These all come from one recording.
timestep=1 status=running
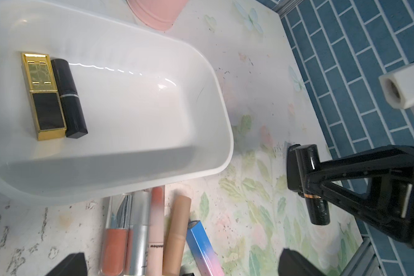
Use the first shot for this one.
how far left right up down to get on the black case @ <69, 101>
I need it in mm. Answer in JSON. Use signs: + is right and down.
{"right_mm": -110, "down_mm": -25}
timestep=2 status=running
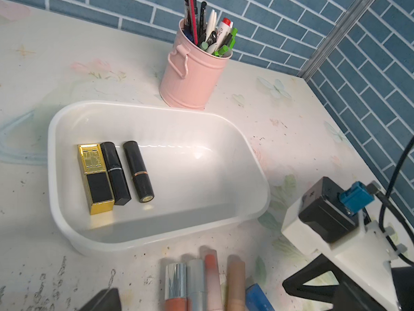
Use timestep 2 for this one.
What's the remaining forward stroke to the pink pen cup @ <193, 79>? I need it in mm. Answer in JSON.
{"value_mm": 326}
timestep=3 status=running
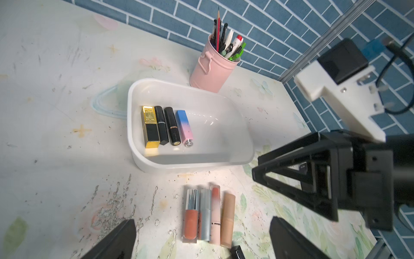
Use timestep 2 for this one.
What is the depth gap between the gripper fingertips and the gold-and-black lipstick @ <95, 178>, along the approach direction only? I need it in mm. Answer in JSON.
{"value_mm": 156}
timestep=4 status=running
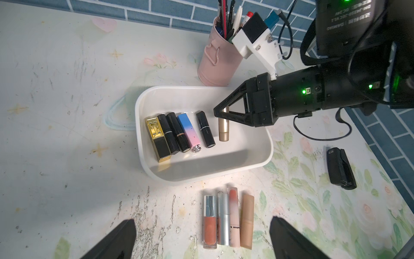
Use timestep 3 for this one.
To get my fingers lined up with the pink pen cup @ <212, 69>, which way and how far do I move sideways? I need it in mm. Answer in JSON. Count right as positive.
{"right_mm": 25}
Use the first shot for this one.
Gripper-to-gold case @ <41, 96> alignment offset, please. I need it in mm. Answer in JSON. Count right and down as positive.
{"right_mm": -129, "down_mm": -34}
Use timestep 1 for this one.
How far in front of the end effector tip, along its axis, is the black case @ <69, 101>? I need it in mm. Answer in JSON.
{"value_mm": 134}
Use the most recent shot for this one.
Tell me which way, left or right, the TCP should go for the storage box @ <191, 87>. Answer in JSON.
{"value": "left"}
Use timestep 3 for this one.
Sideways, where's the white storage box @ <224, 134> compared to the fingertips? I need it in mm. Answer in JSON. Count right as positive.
{"right_mm": 58}
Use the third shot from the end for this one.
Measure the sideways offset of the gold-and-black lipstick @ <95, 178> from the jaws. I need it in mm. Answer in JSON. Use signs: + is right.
{"right_mm": -144}
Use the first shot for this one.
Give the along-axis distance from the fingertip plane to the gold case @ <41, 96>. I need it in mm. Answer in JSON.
{"value_mm": 124}
